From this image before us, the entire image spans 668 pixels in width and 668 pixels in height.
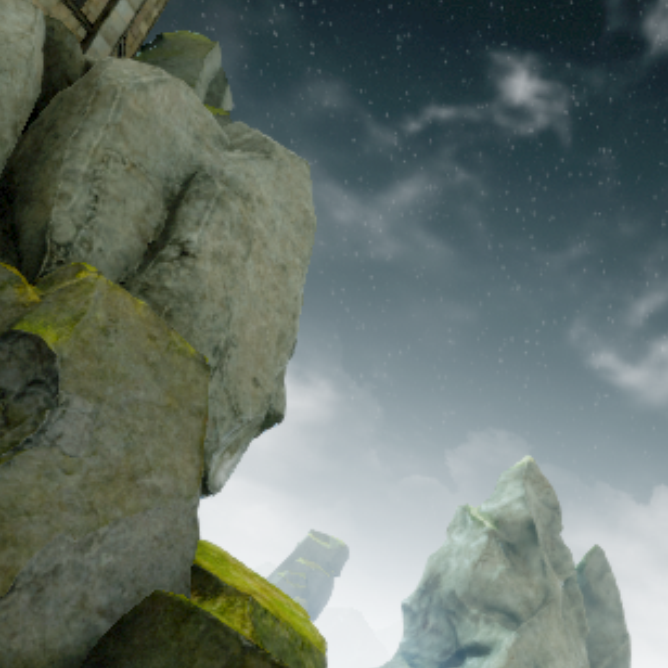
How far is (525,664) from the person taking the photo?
50.5 metres

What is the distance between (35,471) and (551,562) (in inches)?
2301

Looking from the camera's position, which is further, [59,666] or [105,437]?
[105,437]

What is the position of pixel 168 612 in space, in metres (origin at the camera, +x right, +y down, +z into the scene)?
(-2.45, 4.19, 10.61)

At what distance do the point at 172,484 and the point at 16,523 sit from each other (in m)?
2.56

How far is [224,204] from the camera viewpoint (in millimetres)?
18292

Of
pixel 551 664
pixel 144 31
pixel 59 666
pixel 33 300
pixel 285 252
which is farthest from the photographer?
pixel 551 664

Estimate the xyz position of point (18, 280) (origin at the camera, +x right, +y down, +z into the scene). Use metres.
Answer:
(-5.42, -0.91, 12.53)

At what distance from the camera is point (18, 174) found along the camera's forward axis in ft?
53.6

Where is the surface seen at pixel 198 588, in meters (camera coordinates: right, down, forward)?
(-2.25, 4.32, 11.93)

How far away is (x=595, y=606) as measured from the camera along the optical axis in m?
63.5

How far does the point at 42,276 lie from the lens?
14.9m

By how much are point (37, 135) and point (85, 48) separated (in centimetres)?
611

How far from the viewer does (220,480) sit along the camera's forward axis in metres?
19.1

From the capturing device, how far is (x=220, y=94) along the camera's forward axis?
2864 cm

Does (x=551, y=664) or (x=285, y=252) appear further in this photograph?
(x=551, y=664)

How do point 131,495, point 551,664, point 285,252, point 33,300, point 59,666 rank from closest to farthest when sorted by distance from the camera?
point 59,666 → point 131,495 → point 33,300 → point 285,252 → point 551,664

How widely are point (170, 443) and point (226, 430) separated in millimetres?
5708

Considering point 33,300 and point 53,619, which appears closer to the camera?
point 53,619

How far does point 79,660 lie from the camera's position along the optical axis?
9.84 metres

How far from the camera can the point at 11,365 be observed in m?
11.2

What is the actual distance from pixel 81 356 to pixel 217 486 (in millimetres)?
8516

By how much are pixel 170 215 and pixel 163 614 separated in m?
10.1
